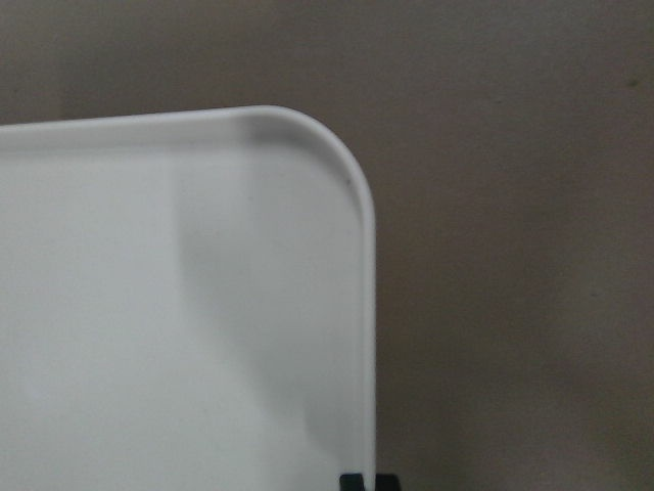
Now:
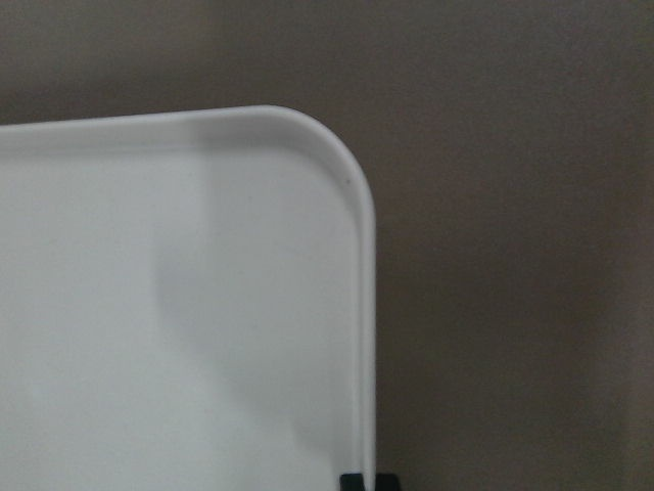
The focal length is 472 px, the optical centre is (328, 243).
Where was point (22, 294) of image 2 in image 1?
out of view
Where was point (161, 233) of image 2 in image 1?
out of view
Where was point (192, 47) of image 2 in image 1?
out of view
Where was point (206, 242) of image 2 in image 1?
out of view
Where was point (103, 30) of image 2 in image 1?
out of view
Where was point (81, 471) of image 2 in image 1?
out of view
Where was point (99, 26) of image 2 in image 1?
out of view
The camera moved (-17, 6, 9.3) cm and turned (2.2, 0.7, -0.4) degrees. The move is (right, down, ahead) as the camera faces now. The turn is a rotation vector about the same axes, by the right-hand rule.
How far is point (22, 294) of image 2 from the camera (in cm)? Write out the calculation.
Match in image 1: out of view, so can't triangulate
Depth ~ 21.0 cm
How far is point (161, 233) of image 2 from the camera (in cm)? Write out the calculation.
Match in image 1: out of view, so can't triangulate
Depth ~ 20.0 cm
